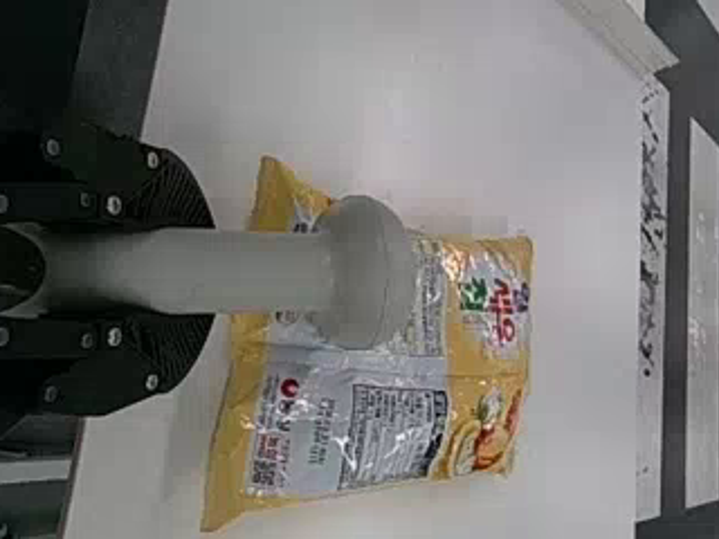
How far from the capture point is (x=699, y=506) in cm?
266.5

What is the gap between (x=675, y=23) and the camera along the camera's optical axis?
9.305 ft

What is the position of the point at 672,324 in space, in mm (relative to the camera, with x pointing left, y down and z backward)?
(-1669, 293, -2565)

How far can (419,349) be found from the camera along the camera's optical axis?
0.29 metres

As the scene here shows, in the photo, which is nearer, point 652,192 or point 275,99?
point 275,99

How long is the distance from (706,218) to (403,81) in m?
3.37

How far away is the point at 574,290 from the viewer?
51.3 cm

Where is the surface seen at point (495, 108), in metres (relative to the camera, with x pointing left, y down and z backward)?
(-0.126, -0.149, -0.448)

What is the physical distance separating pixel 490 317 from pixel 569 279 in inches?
8.89

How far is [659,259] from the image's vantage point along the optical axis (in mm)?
2500

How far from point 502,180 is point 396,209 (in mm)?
138

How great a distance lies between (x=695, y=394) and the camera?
8.932ft

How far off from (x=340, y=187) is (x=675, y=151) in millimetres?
3060

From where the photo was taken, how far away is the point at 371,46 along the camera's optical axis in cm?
35.8

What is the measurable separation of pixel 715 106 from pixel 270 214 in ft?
12.98

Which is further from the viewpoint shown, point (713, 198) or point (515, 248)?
point (713, 198)

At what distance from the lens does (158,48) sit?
0.26m

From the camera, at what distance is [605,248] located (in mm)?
562

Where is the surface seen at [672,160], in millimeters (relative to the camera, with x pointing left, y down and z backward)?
(-1753, -611, -2688)

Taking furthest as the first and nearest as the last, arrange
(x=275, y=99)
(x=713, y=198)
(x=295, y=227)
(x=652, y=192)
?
(x=713, y=198)
(x=652, y=192)
(x=275, y=99)
(x=295, y=227)

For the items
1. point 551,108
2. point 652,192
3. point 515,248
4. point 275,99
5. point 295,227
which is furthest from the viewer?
point 652,192

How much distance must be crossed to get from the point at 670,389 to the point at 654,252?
721 millimetres

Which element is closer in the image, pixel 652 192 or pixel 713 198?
pixel 652 192
